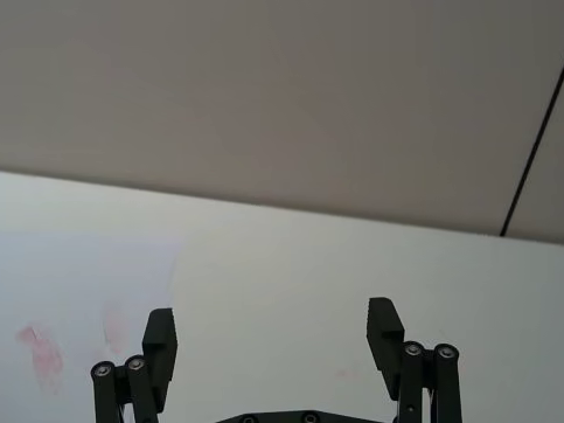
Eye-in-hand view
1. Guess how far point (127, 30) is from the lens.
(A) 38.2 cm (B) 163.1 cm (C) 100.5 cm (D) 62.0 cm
A
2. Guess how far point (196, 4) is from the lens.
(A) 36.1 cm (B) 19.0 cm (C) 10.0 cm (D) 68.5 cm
A
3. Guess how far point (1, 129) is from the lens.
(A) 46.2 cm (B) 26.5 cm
A
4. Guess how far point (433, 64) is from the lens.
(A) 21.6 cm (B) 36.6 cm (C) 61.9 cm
B
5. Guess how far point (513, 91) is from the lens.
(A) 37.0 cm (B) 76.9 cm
A
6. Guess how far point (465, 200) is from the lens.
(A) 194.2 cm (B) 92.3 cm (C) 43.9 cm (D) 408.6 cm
C
